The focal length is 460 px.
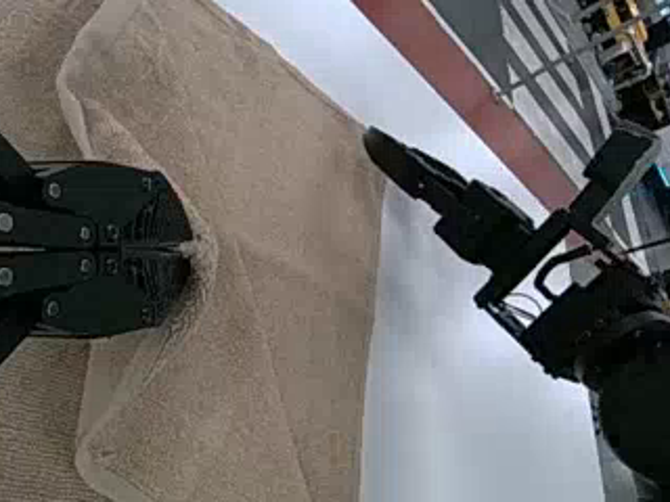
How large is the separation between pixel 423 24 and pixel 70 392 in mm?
3283

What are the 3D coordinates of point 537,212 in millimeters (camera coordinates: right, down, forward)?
(352, -67, 780)

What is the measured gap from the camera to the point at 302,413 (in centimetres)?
31.6

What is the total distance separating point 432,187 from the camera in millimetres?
414

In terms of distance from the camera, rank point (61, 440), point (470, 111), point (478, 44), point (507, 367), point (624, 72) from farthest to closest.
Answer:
point (624, 72) → point (478, 44) → point (470, 111) → point (507, 367) → point (61, 440)

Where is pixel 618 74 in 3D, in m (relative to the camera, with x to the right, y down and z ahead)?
(4.141, -2.585, 6.467)

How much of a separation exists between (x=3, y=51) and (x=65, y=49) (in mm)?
32

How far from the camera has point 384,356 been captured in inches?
15.74

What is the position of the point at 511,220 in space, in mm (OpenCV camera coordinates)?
(153, -26, 390)

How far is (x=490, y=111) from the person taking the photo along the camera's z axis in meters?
3.395

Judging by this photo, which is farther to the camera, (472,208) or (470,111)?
(470,111)

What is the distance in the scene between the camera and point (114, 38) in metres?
0.283

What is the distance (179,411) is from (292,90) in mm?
281

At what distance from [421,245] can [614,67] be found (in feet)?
25.223

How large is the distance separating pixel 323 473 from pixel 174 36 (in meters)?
0.329

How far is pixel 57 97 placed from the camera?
24.9cm

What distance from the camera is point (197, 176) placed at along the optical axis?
30.2cm

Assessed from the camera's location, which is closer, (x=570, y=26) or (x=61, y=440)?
(x=61, y=440)

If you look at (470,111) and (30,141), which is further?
(470,111)

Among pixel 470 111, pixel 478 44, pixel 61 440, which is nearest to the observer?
pixel 61 440

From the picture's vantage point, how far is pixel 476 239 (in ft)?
1.315

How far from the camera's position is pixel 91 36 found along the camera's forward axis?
10.51 inches

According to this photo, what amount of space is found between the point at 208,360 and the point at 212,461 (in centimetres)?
5.6
